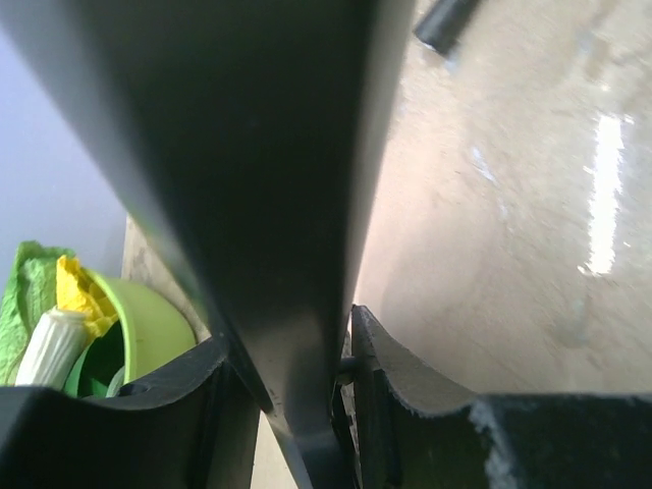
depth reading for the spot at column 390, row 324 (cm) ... 24.4
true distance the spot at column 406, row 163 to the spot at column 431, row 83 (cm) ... 4.9
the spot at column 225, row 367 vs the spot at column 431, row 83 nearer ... spot at column 225, row 367
